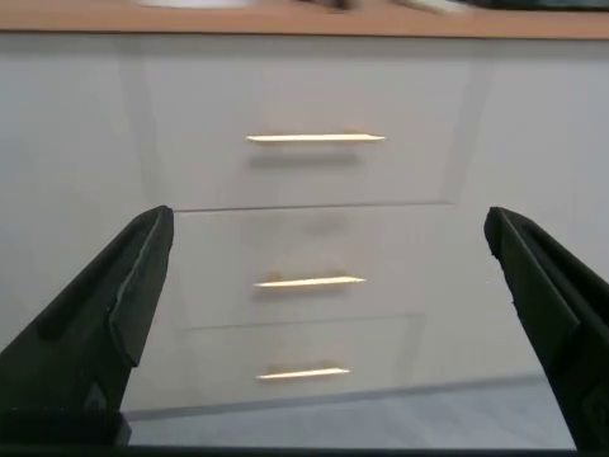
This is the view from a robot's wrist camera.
Camera distance of the spot at pixel (x=462, y=304)? [cm]
about 78 centimetres
What's the camera-distance offset of the spot at pixel (x=301, y=328) beyond the spot at pixel (x=12, y=31)? [cm]
about 34 centimetres
Is the spot at pixel (x=248, y=114) less than 100 centimetres away from where the picture was taken?
yep
